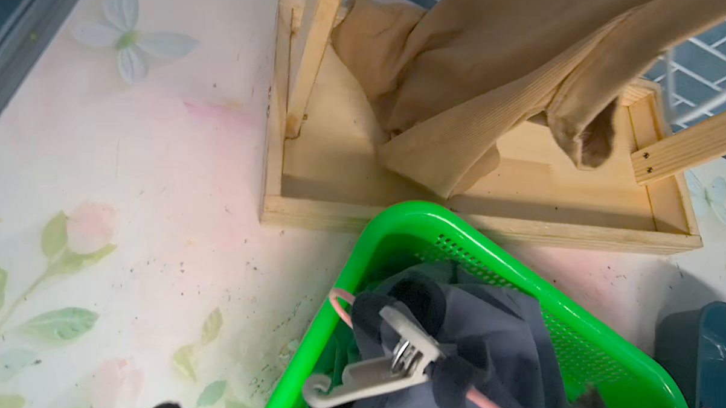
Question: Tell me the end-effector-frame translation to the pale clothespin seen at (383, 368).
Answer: 0.5 cm to the right, 7.8 cm down, 7.4 cm forward.

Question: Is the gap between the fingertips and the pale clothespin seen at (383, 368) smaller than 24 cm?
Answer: Yes.

